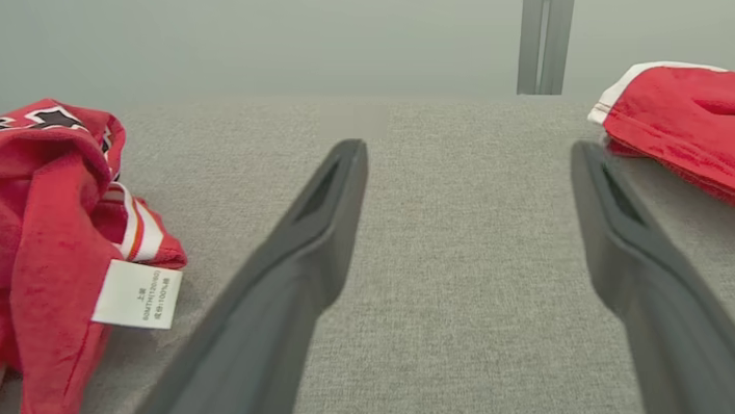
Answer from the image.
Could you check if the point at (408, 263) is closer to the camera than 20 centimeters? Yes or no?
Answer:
no
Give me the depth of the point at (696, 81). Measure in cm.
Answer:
Its depth is about 34.0 centimeters.
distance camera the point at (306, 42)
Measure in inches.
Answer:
Roughly 31.6 inches from the viewpoint.
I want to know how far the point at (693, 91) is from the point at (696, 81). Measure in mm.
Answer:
I get 15 millimeters.
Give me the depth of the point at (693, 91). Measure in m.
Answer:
It's about 0.332 meters away.
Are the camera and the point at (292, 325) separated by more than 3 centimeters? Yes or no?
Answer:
yes
